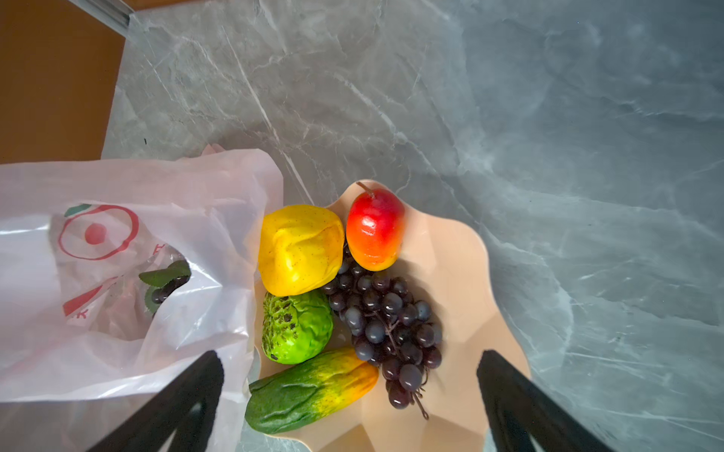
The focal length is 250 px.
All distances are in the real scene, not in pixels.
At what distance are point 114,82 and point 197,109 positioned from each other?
30.1 centimetres

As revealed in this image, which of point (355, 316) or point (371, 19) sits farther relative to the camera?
point (371, 19)

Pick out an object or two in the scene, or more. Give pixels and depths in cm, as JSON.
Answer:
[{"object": "red-yellow fruit", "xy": [374, 229], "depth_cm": 19.6}, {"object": "bumpy green ball", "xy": [295, 327], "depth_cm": 21.8}, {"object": "lemon", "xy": [300, 249], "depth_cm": 18.6}, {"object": "peach bowl", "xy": [462, 274], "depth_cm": 21.5}]

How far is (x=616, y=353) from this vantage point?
0.212m

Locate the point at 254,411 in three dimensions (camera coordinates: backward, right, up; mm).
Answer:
(-217, -84, -154)

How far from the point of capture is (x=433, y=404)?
23.5cm

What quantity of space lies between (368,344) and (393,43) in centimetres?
31.5

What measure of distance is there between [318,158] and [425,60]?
0.538ft

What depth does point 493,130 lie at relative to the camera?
260mm

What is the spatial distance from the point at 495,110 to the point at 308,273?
24.1 centimetres

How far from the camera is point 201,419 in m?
0.082

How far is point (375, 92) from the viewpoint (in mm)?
307

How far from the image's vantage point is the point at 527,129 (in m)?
0.250

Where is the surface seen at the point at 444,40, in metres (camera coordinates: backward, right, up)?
(-0.286, 0.103, 0.189)

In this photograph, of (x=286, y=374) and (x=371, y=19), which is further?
(x=371, y=19)

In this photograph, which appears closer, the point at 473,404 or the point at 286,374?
the point at 473,404

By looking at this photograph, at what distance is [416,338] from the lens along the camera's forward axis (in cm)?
22.2

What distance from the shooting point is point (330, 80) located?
1.080ft
